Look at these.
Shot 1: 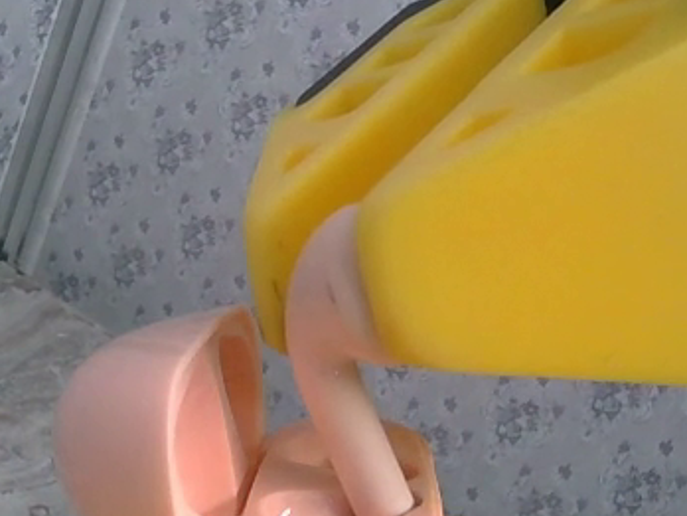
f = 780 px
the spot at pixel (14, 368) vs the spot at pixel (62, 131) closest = spot at pixel (14, 368)
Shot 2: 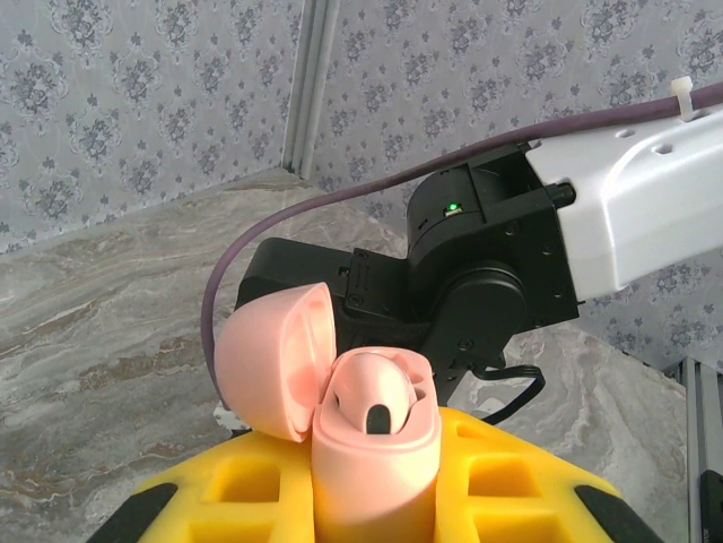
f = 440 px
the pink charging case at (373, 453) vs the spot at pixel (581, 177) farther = spot at pixel (581, 177)
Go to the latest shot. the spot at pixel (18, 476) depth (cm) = 31
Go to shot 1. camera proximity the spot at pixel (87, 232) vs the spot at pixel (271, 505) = spot at pixel (271, 505)
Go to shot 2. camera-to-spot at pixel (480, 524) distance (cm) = 5
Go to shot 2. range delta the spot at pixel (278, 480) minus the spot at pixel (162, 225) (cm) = -52
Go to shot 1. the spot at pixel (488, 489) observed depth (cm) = 70
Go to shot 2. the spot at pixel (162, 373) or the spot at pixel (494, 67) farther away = spot at pixel (494, 67)
